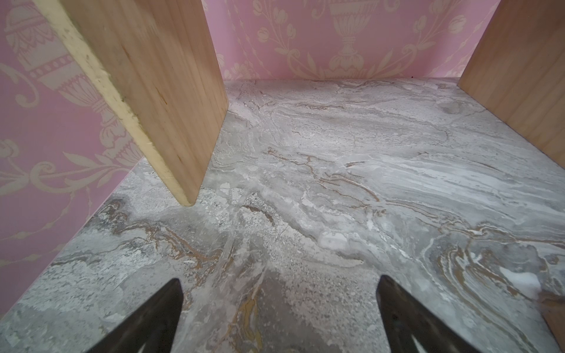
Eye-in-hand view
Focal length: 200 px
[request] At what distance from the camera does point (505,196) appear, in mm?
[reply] 183 mm
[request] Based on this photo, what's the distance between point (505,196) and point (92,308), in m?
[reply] 0.362 m
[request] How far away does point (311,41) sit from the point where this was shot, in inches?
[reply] 14.6 in
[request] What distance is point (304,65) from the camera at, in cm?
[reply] 40.1 cm
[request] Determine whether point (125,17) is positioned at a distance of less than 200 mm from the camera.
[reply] yep
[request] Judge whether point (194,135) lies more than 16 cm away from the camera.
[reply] yep
